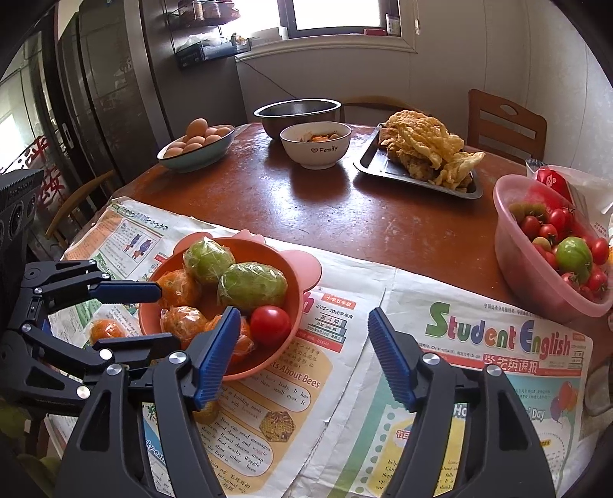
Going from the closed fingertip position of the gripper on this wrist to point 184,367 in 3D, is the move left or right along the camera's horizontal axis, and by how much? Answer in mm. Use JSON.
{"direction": "left", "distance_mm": 43}

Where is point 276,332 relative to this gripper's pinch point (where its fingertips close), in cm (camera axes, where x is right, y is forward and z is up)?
(-1.9, 2.0, -1.6)

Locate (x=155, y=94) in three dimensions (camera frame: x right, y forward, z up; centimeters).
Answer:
(-54.7, 58.9, 58.8)

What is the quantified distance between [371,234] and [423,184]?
11.4 cm

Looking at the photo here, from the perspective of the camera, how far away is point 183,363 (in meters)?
0.069

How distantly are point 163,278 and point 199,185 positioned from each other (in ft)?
0.811

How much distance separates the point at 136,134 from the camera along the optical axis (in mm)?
686

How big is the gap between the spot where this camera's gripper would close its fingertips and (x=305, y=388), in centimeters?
6.3

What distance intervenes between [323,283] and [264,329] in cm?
7.8

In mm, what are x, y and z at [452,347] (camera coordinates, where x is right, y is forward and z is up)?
(119, 150, -76)

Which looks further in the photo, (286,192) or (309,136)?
(309,136)

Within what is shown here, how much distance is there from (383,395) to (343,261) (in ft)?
0.423

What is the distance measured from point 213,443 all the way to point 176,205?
34.5cm

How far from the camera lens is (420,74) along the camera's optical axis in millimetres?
751

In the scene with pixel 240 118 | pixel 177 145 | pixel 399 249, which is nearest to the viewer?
pixel 399 249

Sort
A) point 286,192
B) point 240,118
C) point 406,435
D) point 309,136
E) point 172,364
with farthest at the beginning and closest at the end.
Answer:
point 240,118 → point 309,136 → point 286,192 → point 406,435 → point 172,364

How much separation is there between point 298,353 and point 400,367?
0.108 meters

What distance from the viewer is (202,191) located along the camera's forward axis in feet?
1.187

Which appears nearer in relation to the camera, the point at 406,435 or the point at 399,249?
the point at 406,435

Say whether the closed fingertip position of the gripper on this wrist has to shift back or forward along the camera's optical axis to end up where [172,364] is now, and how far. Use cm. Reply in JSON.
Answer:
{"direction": "back", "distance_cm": 6.2}

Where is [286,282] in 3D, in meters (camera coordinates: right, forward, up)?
(-0.014, 0.183, -0.023)

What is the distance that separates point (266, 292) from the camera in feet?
0.561

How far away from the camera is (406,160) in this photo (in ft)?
1.076

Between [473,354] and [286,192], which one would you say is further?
[286,192]

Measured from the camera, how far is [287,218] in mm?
285

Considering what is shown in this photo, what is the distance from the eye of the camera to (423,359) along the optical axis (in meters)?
0.071

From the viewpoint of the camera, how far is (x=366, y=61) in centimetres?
79.7
